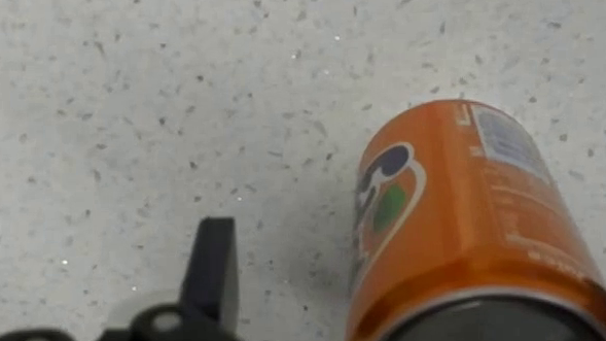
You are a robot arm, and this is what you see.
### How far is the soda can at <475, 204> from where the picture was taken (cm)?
16.6 centimeters

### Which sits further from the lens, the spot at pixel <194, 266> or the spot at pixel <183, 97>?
the spot at pixel <183, 97>

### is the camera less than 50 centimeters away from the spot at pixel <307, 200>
yes

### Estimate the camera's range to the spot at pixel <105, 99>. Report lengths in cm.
25.1 centimeters

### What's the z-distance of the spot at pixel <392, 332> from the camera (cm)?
14.6 centimeters

